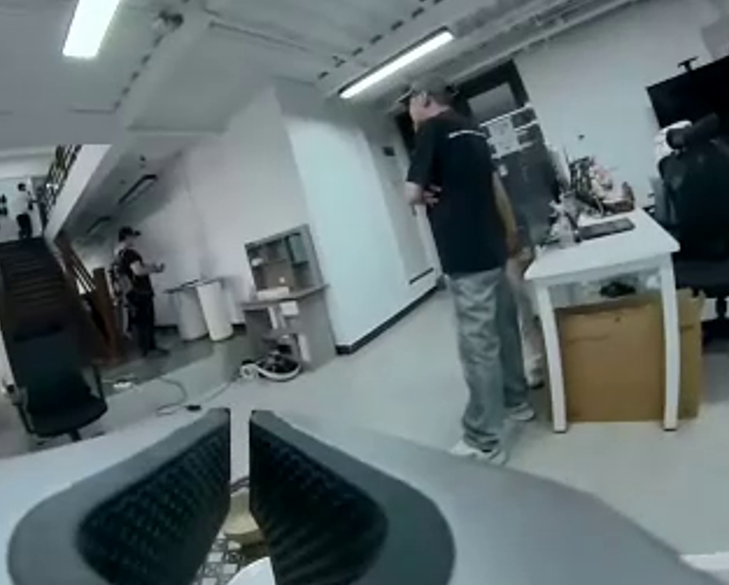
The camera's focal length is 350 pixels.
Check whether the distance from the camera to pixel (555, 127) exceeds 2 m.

Yes

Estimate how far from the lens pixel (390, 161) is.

Roughly 4.65 m.

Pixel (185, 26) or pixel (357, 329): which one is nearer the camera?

Pixel (185, 26) sits closer.

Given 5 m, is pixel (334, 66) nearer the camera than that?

Yes

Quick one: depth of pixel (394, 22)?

Around 2.82 m.

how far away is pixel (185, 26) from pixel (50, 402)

2.77 m

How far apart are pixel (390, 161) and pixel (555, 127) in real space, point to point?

Approximately 2.10 m.

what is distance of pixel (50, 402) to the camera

Roughly 1.73 m.

